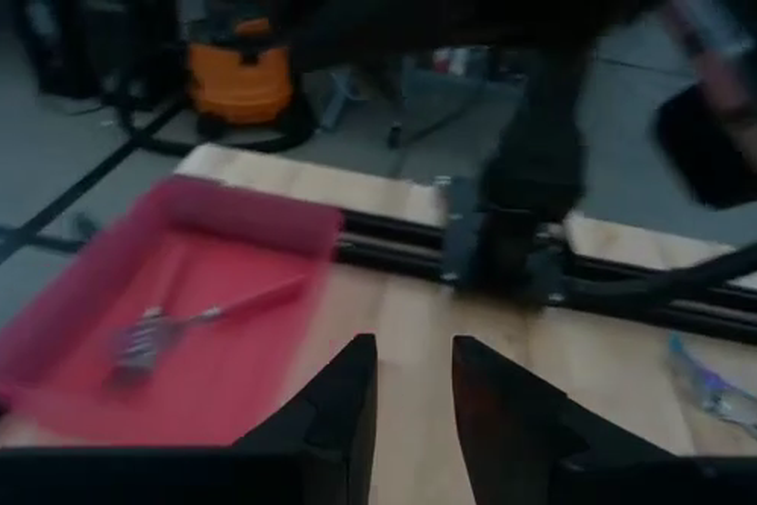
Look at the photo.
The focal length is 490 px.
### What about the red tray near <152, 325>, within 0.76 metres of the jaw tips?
Yes.

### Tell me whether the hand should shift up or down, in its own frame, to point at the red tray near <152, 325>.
Down.

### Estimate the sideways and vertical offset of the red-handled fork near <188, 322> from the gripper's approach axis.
Left 0.176 metres, then down 0.124 metres.

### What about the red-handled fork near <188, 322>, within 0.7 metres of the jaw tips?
Yes.

